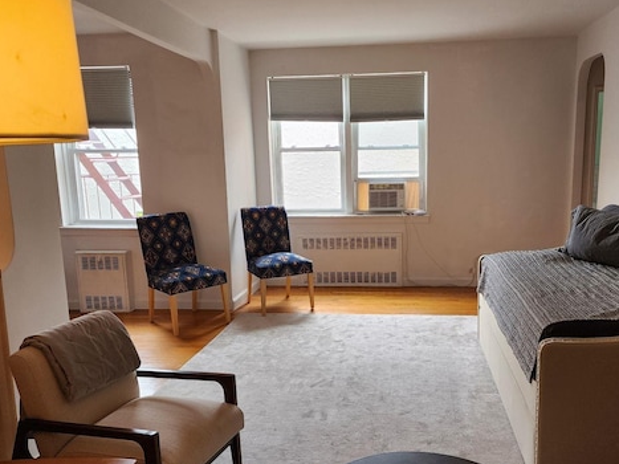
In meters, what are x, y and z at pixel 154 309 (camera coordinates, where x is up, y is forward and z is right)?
(-0.70, 4.99, -1.38)

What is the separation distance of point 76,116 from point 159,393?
2634 mm

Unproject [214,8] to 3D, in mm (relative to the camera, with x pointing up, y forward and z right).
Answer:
(1589, 3998, -672)

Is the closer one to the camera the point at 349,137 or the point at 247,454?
the point at 247,454

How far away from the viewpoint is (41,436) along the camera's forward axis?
194cm

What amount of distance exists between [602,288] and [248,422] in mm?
1965

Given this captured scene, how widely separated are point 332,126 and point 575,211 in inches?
110

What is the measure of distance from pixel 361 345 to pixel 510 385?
1.42 meters

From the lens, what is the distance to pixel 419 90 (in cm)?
549

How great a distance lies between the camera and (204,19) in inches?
170

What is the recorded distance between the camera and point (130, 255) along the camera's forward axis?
5250 millimetres

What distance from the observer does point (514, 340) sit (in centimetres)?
254

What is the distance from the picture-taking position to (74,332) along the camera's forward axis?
83.3 inches

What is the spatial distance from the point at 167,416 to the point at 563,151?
15.2 feet

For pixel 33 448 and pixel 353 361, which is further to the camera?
pixel 353 361

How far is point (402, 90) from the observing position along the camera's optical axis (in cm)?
552

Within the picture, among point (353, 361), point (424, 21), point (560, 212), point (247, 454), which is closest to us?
point (247, 454)

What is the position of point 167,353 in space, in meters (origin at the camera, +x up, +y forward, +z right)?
(-0.89, 4.05, -1.03)

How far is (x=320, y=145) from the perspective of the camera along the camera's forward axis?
19.0ft

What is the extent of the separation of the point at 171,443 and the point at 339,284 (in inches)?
159

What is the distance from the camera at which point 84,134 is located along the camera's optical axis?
108 cm

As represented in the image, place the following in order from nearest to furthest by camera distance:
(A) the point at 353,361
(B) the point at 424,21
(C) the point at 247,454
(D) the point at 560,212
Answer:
(C) the point at 247,454 < (A) the point at 353,361 < (B) the point at 424,21 < (D) the point at 560,212
